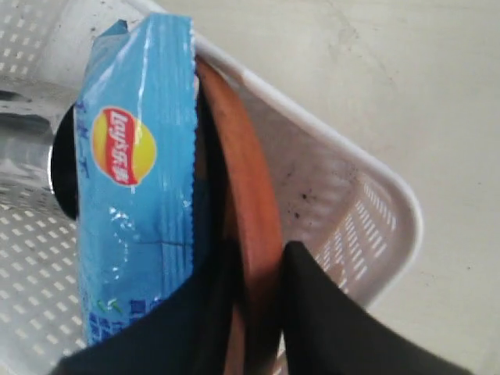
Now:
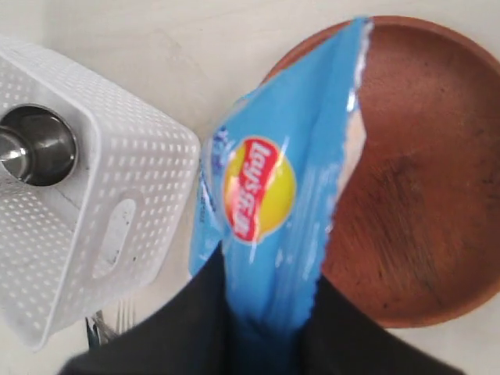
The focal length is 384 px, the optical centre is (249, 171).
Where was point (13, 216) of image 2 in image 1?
[30, 237]
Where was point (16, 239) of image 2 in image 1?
[52, 283]
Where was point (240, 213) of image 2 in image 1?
moved
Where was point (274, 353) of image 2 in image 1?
moved
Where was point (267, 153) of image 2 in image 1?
moved
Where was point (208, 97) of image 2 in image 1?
[398, 117]
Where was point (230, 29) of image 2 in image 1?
[463, 31]
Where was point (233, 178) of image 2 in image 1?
moved
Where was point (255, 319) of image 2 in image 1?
moved
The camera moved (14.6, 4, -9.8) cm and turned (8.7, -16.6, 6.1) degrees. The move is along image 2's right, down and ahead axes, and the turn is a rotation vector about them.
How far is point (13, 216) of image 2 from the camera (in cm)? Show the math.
Same point in image 1: (30, 237)
Lens distortion: small
Without the rotation = (30, 237) rotated by (-8.7, 16.6, -6.1) degrees = (164, 305)
Shift in x = 164 − 13 = 151 px
Pixels from centre = 164 − 249 = -85 px
Depth = (focal length × move right − pixels from centre × move ahead) ÷ shift = (384 × 14.6 − (-85) × (-9.8)) ÷ 151 = (5606.4 − 833) ÷ 151 = 4773.4 ÷ 151 = 31.6 cm
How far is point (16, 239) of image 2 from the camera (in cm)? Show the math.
Same point in image 1: (52, 283)
Lens distortion: small
Without the rotation = (52, 283) rotated by (-8.7, 16.6, -6.1) degrees = (185, 350)
Shift in x = 185 − 16 = 169 px
Pixels from centre = 185 − 249 = -64 px
Depth = (focal length × move right − pixels from centre × move ahead) ÷ shift = (384 × 14.6 − (-64) × (-9.8)) ÷ 169 = (5606.4 − 627.2) ÷ 169 = 4979.2 ÷ 169 = 29.5 cm
